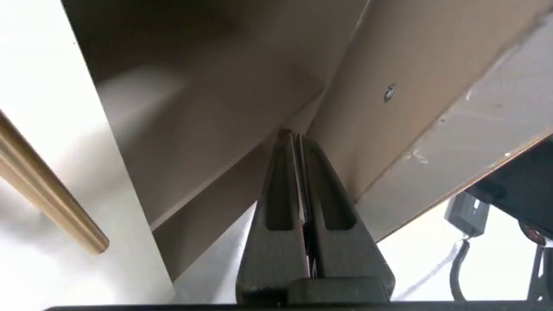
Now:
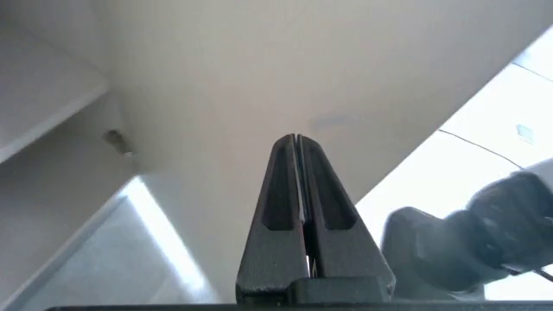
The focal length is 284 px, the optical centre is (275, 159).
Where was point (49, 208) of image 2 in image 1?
[218, 194]
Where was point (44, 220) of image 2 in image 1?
[215, 204]
